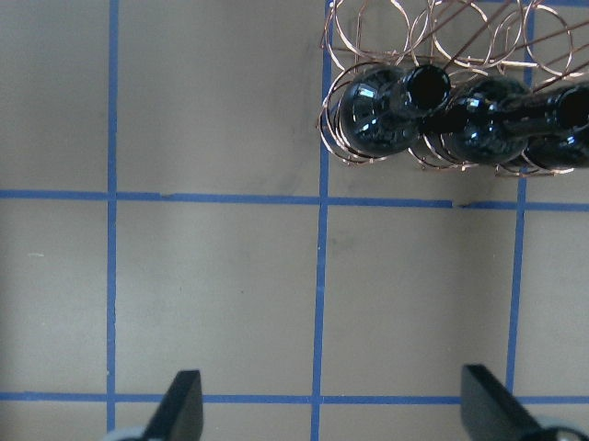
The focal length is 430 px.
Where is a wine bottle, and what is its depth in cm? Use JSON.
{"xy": [385, 103], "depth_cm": 32.0}
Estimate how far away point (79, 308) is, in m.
0.497
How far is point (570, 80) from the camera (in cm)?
51.1
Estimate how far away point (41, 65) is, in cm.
48.5
